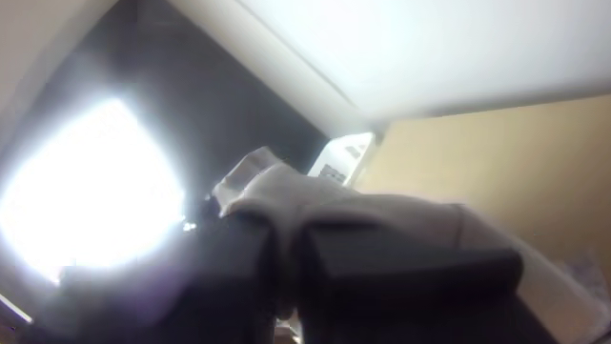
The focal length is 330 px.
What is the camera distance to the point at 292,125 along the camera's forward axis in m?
1.986

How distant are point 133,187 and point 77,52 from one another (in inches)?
43.97

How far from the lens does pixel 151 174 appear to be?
100.5 centimetres

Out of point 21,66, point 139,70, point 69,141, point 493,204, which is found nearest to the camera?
point 493,204

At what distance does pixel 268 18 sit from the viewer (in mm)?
1230

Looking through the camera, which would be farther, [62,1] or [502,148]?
[62,1]

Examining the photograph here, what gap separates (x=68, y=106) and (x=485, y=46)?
1952mm

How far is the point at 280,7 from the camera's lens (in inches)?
43.77

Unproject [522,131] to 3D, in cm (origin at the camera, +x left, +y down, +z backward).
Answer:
(-50.4, -7.3, -63.4)

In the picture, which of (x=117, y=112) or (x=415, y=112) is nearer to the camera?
(x=117, y=112)

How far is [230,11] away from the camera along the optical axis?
135.4 centimetres

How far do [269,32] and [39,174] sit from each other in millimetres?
1104

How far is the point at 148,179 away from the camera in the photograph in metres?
1.001

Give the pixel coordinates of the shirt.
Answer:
(404, 214)

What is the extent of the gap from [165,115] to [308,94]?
0.807 metres

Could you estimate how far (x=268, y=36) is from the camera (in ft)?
4.485

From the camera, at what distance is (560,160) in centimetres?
51.2

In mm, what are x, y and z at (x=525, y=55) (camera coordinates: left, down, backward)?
(-564, -266, -654)
